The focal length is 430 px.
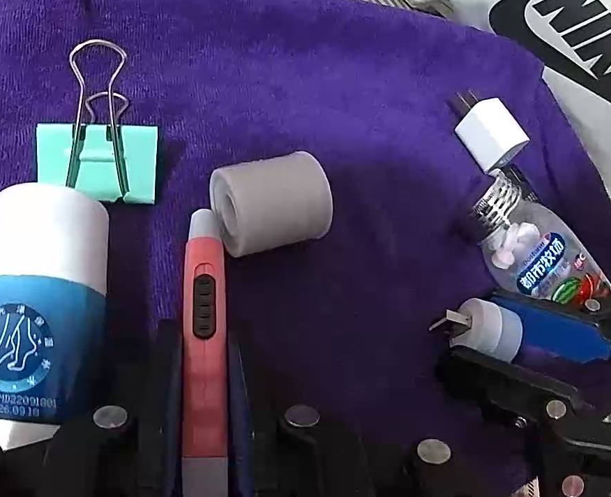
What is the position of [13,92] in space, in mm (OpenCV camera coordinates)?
(-108, -60, 127)

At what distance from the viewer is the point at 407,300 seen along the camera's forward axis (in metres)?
0.159

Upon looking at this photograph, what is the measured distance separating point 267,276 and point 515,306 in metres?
0.098

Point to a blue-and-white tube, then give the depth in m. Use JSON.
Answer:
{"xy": [42, 292], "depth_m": 0.083}

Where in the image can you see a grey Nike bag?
(579, 34)

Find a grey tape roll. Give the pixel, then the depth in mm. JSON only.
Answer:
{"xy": [273, 202], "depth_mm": 125}

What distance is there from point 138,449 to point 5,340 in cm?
3.9

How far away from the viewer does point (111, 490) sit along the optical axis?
2.47 inches

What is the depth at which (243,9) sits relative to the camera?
162 millimetres

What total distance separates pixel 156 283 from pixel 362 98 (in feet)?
0.432

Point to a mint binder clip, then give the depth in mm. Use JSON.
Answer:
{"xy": [98, 153], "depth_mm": 122}

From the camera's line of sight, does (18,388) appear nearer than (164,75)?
Yes

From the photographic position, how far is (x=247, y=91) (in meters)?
0.173

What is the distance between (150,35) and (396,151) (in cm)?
11.8

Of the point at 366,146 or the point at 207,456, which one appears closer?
the point at 207,456

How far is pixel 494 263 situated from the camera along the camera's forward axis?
16.6 centimetres

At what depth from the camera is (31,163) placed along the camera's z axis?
0.126 m

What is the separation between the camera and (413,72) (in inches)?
8.42

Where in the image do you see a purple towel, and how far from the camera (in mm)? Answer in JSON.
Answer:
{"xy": [280, 76], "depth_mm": 183}

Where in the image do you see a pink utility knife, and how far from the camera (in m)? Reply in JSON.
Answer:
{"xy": [203, 299], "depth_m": 0.116}

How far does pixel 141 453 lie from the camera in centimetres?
6.8

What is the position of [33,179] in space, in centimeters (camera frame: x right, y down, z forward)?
(-9.3, -2.4, 12.4)
